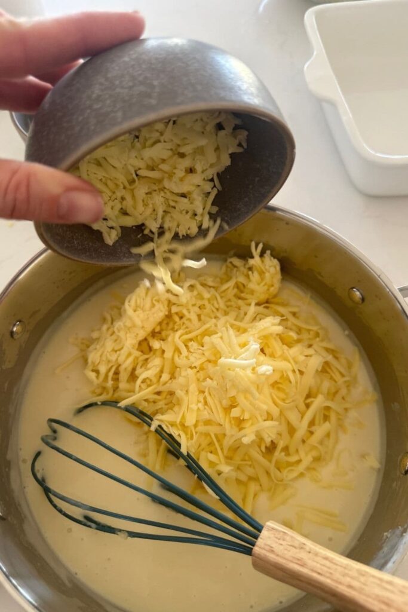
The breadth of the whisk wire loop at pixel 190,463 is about 6.0 centimeters.
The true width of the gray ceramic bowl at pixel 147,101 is 11.0 centimeters.
